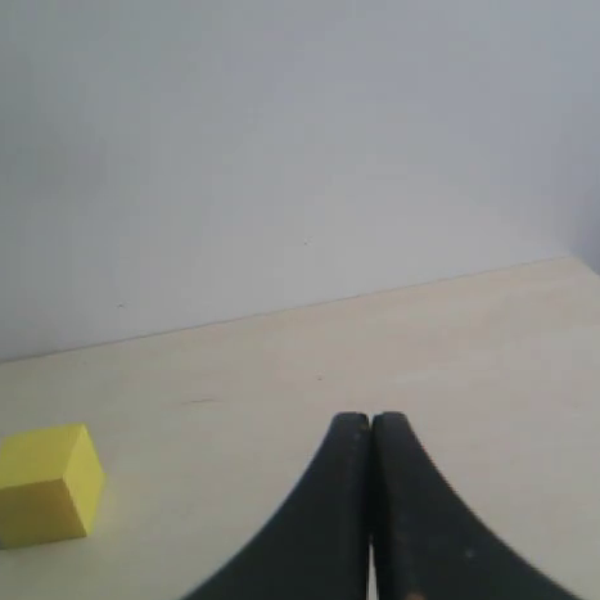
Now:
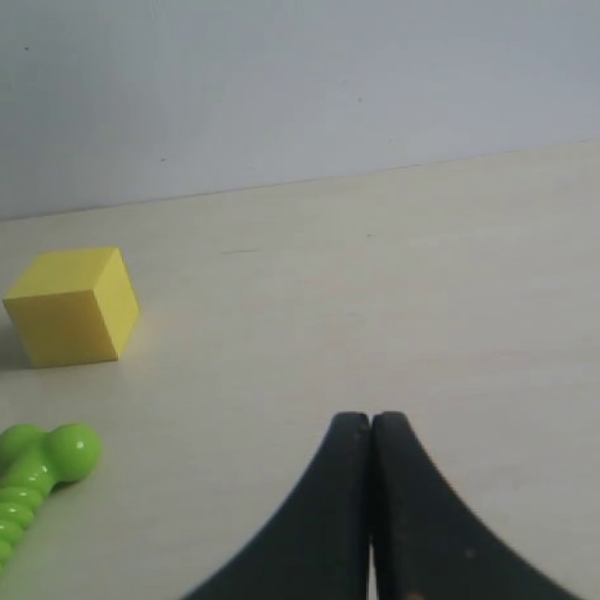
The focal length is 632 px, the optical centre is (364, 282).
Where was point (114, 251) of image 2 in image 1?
[81, 429]
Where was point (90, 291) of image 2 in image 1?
[60, 479]
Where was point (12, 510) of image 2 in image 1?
out of view
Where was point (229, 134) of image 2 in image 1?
[185, 279]
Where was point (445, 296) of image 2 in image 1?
hidden
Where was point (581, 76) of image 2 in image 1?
[503, 214]
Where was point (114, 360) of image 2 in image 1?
[84, 536]
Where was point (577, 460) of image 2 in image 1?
out of view
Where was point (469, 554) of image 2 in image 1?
on the gripper
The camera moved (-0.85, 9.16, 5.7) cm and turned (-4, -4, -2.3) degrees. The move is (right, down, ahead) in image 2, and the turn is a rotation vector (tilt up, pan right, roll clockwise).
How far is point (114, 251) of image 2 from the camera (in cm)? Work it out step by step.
Match in image 1: (81, 429)
Lens distortion: small
Without the rotation = (81, 429) rotated by (4, 4, 2.3) degrees = (131, 370)
Shift in y = 370 − 251 = 119 px
Pixels from centre = 370 − 282 = 88 px
Depth = (focal length × move down − pixels from centre × move ahead) ÷ shift = (632 × 9.16 − 88 × 5.7) ÷ 119 = (5789.12 − 501.6) ÷ 119 = 5287.52 ÷ 119 = 44.4 cm
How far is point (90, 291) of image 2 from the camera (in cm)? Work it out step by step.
Match in image 1: (60, 479)
Lens distortion: small
Without the rotation = (60, 479) rotated by (4, 4, 2.3) degrees = (111, 416)
Shift in y = 416 − 291 = 125 px
Pixels from centre = 416 − 282 = 134 px
Depth = (focal length × move down − pixels from centre × move ahead) ÷ shift = (632 × 9.16 − 134 × 5.7) ÷ 125 = (5789.12 − 763.8) ÷ 125 = 5025.32 ÷ 125 = 40.2 cm
